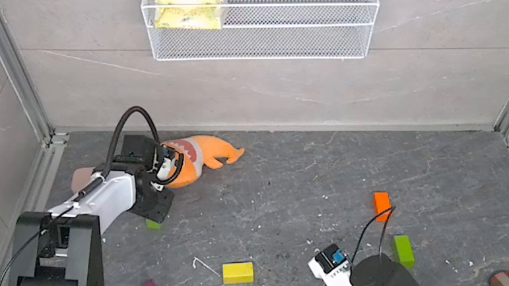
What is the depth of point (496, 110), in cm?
124.1
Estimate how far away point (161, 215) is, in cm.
93.4
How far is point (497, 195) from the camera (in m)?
1.106
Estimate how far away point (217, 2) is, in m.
0.891
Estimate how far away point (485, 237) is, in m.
1.028
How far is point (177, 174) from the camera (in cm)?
91.2
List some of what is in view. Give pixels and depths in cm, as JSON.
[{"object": "yellow rectangular block", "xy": [244, 273], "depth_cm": 95.1}, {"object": "yellow white cloth", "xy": [179, 5], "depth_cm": 88.4}]
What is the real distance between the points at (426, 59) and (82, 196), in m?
0.832
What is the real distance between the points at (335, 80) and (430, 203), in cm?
36.2
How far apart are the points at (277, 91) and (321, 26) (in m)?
0.294
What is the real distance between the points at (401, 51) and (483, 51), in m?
0.184
